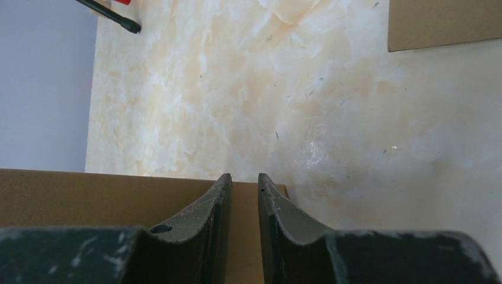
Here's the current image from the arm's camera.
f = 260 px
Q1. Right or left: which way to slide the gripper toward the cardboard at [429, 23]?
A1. right

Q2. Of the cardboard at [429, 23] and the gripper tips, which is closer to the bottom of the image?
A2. the gripper tips

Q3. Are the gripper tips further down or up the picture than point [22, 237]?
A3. up

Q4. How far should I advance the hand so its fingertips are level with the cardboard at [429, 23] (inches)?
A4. 1.9 in

